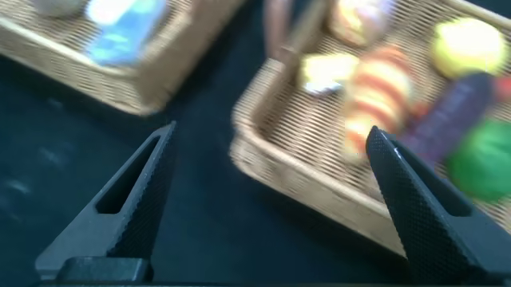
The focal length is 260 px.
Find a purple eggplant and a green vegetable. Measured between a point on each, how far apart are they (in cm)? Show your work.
Purple eggplant: at (435, 135), depth ≈ 23.2 cm
Green vegetable: at (477, 163), depth ≈ 23.2 cm
Offset across the image ≈ 4.6 cm
Depth offset = 23.2 − 23.2 = 0.0 cm
Straight-line distance = √(offset across the image² + depth offset²) = √(4.6² + 0.0²) = 4.6 cm
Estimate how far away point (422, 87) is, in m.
0.325
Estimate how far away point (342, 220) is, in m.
0.241
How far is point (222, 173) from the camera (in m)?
0.256
